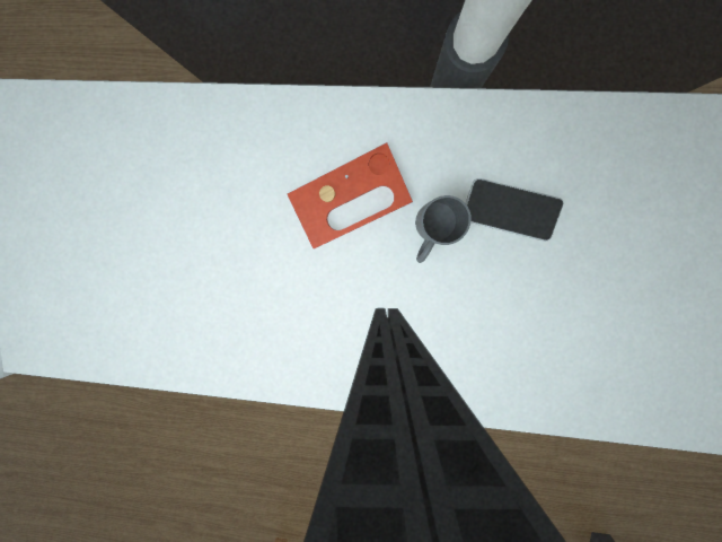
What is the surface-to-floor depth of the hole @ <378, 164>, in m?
0.007
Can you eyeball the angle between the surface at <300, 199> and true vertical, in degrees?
90
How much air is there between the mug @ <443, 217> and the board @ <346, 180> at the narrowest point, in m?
0.017
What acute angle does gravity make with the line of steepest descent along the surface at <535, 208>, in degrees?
90
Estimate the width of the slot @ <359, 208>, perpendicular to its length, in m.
0.038
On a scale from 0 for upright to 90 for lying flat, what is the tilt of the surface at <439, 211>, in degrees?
90
